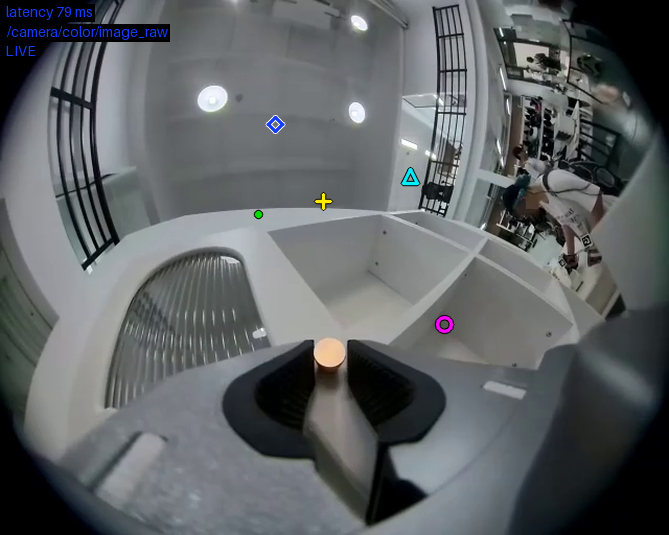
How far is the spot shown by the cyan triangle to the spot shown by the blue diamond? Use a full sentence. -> The estimated distance from the spot shown by the blue diamond to the spot shown by the cyan triangle is 4.61 m.
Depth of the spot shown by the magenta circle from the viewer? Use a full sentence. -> The estimated depth of the spot shown by the magenta circle from the camera is 0.41 m.
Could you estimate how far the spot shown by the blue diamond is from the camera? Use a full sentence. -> Measured from the camera, the spot shown by the blue diamond is 3.04 m away.
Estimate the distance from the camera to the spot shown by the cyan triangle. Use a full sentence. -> The spot shown by the cyan triangle is at a depth of 4.87 m.
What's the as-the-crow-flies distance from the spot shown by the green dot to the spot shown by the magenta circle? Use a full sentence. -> In the real scene, the spot shown by the green dot and the spot shown by the magenta circle are separated by 1.56 m, point to point.
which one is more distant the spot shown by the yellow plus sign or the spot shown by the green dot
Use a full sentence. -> Between the spot shown by the yellow plus sign and the spot shown by the green dot, the object deeper in the scene is the spot shown by the yellow plus sign.
